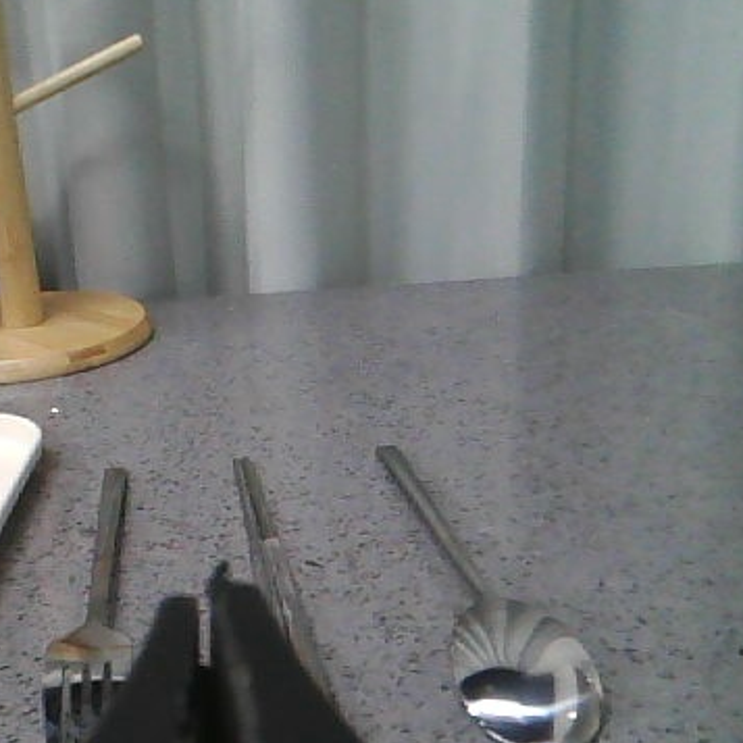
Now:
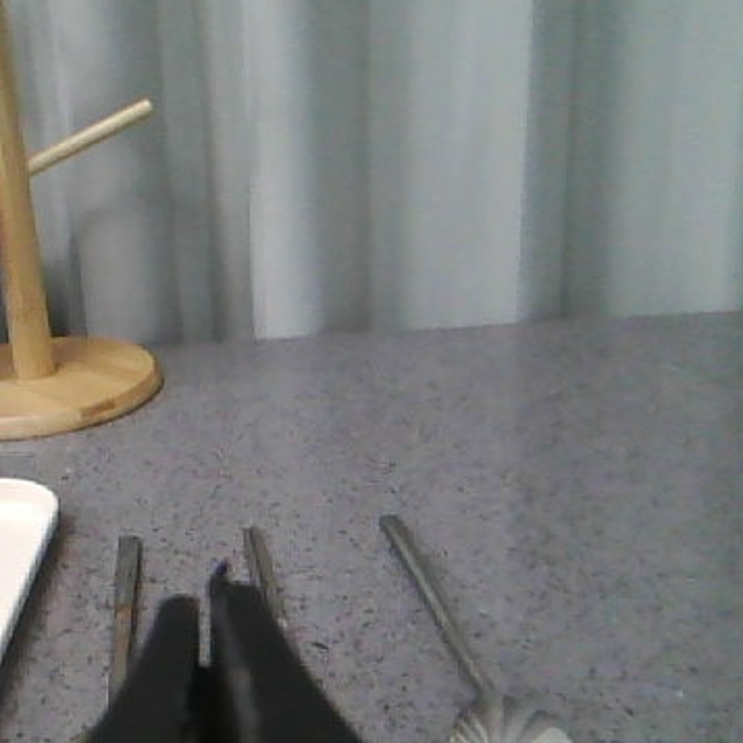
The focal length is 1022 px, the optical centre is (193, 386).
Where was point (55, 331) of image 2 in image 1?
[44, 285]
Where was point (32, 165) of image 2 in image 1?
[18, 101]
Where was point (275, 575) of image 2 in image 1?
[267, 501]
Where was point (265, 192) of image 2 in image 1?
[260, 140]
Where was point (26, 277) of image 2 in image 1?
[12, 220]
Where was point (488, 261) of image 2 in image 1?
[488, 213]
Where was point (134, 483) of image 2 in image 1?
[122, 421]
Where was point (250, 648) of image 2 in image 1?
on the gripper
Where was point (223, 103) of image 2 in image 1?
[217, 47]
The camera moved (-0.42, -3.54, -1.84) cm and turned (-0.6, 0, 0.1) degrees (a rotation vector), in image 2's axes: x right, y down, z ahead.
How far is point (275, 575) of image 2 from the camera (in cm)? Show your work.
Match in image 1: (267, 501)
Lens distortion: small
Corrected for the turn = (267, 501) rotated by (0.6, 0, -0.1) degrees = (267, 490)
Disparity in y = 490 - 575 = -85 px
Pixels from centre = 490 - 386 = 104 px
Depth = (focal length * move down - pixels from centre * move ahead) / disparity = (1022 * (-3.54) - 104 * (-1.84)) / (-85) = (-3617.88 - (-191.36)) / (-85) = -3426.52 / (-85) = 40.3 cm
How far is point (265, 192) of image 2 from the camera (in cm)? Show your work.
Match in image 1: (260, 140)
Lens distortion: small
Corrected for the turn = (260, 140) rotated by (0.6, 0, -0.1) degrees = (260, 129)
Disparity in y = 129 - 192 = -63 px
Pixels from centre = 129 - 386 = -257 px
Depth = (focal length * move down - pixels from centre * move ahead) / disparity = (1022 * (-3.54) - (-257) * (-1.84)) / (-63) = (-3617.88 - 472.88) / (-63) = -4090.76 / (-63) = 64.9 cm
